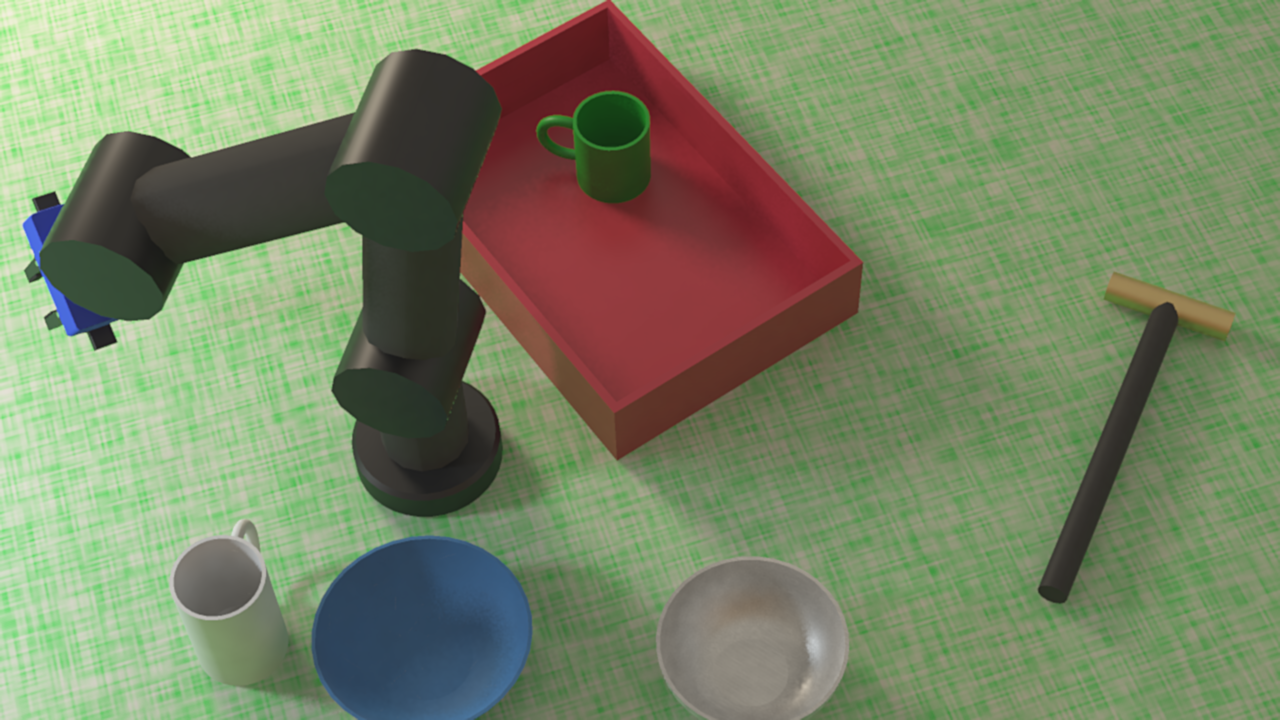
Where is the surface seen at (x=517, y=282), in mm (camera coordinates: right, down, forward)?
(-109, -69, 1993)

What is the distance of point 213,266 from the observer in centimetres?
201.4

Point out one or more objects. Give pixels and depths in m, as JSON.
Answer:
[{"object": "hammer", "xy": [1125, 415], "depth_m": 1.873}, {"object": "bowl", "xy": [752, 642], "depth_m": 1.786}]

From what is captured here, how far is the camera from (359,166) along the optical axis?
1.49 m

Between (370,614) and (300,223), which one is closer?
(300,223)

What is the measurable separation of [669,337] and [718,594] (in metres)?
0.27

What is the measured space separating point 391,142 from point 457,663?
485 millimetres

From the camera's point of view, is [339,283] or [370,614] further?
[339,283]

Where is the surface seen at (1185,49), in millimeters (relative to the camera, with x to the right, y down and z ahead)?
(522, -297, 2134)

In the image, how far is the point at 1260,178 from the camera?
2.04 m

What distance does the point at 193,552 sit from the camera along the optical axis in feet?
5.66

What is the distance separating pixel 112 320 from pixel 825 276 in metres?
0.59

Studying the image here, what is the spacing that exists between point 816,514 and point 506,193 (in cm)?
43.5

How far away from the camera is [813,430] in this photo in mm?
1902

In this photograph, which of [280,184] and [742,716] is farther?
[742,716]

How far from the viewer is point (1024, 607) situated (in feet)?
5.92

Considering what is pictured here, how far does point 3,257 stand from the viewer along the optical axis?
202.5cm

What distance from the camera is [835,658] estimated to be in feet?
5.72
